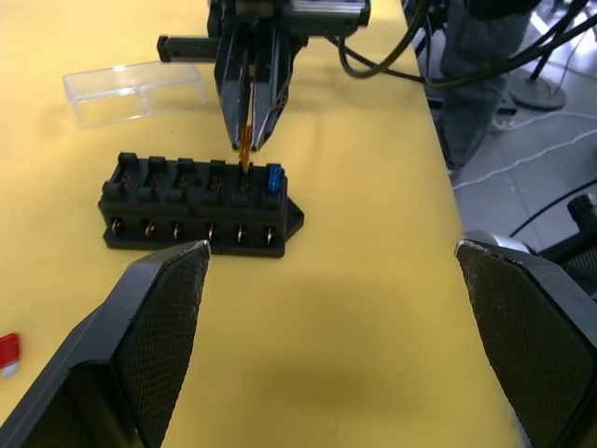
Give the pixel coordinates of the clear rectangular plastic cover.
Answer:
(134, 92)

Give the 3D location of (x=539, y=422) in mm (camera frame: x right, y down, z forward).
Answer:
(45, 38, 68)

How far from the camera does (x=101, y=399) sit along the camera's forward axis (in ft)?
0.187

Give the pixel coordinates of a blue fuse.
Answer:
(273, 177)

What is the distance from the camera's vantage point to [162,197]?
180mm

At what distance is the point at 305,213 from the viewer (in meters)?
0.229

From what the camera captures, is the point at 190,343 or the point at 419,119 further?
the point at 419,119

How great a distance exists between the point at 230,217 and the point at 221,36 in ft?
0.299

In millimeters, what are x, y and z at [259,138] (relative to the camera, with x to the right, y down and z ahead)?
(-18, -37, 166)

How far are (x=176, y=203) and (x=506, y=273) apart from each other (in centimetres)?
14.5

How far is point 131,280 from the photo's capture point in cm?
7.0

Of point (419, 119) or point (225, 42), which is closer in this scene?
point (225, 42)

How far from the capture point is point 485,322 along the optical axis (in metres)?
0.089

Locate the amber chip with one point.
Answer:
(244,149)

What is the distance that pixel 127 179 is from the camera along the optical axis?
0.185m

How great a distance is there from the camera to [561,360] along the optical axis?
0.207ft

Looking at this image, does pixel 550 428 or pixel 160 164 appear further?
pixel 160 164

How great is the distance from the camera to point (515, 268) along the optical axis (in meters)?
0.077

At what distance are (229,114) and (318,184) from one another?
93mm
